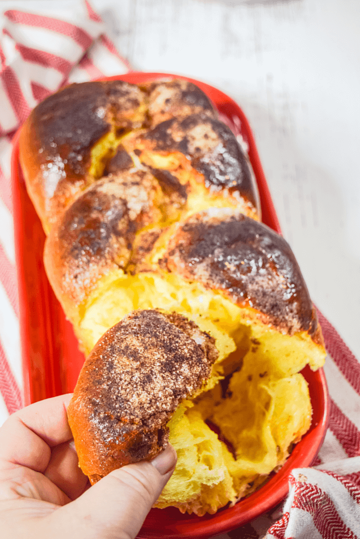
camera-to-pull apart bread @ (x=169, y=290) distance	30.6 centimetres
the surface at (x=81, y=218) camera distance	31.6 centimetres
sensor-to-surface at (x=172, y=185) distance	33.8 centimetres
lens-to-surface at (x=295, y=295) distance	29.7 centimetres
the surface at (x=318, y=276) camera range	40.8 centimetres
